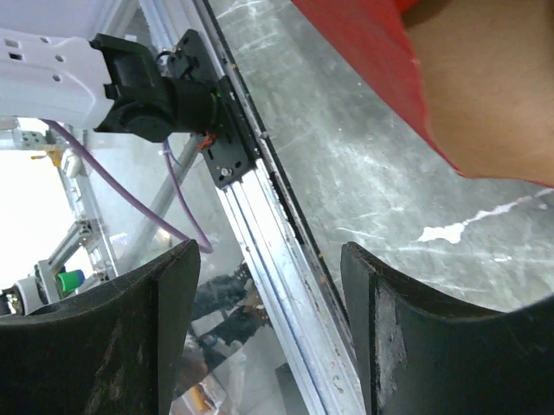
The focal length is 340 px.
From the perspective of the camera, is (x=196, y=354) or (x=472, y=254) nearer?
(x=472, y=254)

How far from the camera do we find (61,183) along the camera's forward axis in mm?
796

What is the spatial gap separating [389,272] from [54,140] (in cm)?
90.5

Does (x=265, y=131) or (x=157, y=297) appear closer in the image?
(x=157, y=297)

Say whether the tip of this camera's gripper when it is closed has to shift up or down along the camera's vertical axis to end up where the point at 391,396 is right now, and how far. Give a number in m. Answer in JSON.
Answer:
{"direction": "down", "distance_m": 0.030}

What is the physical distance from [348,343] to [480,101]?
0.865 ft

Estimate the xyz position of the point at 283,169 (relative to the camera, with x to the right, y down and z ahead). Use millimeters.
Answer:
(0, -39, 383)

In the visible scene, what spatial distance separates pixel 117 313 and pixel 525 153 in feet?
0.84

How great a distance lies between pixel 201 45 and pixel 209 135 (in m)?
0.11

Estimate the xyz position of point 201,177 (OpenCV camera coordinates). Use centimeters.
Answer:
(-11.5, -3.8, 47.6)

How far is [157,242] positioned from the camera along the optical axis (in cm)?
58.7

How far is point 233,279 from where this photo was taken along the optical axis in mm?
465

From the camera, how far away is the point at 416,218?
29.5cm

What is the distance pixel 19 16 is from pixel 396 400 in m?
0.72

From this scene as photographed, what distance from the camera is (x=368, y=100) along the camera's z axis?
0.31 metres

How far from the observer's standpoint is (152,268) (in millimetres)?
105

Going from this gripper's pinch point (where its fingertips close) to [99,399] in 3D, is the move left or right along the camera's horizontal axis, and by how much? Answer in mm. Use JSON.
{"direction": "left", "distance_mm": 36}

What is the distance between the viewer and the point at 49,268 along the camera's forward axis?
89.1cm

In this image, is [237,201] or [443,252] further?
[237,201]

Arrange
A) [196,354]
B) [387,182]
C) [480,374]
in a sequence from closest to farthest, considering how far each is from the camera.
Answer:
1. [480,374]
2. [387,182]
3. [196,354]

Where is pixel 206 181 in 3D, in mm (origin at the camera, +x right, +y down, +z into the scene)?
(-106, -32, 470)

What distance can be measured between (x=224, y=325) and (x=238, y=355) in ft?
0.15

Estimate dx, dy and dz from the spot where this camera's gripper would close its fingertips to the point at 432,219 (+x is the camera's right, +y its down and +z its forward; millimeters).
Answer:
(129, -5, 138)

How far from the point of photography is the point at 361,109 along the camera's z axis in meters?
0.31

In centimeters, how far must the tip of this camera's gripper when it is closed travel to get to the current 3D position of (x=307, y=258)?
23.5

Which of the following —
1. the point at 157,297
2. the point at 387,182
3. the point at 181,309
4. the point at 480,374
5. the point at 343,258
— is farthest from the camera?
the point at 387,182

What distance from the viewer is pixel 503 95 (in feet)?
0.77
